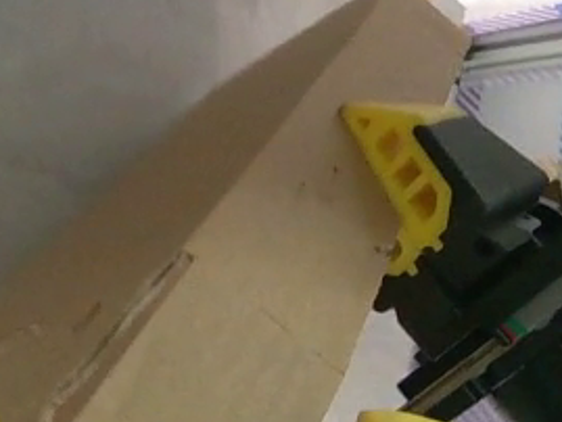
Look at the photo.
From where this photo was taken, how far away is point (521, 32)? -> 856 mm
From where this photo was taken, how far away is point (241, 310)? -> 210 mm
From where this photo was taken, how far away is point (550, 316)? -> 236 mm
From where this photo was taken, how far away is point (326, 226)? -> 246 mm
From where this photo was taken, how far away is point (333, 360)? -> 216 mm
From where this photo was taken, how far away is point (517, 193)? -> 261 mm
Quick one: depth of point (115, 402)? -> 177 mm
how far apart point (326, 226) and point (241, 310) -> 47 mm
